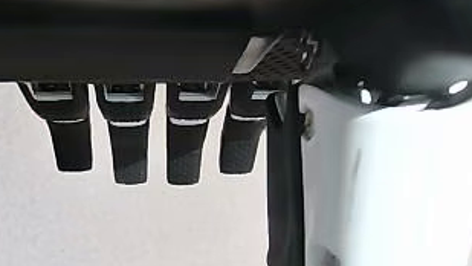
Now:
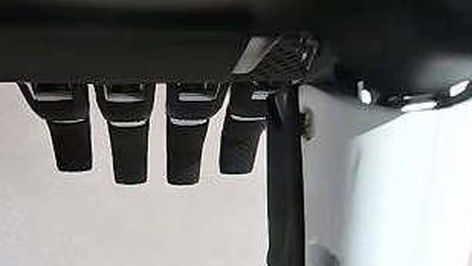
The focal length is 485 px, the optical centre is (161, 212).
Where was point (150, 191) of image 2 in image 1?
hidden
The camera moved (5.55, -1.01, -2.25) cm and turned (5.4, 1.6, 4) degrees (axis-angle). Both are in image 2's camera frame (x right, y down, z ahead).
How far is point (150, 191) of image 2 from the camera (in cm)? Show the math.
In image 1: hidden, so can't triangulate
Depth ≈ 102.1 cm
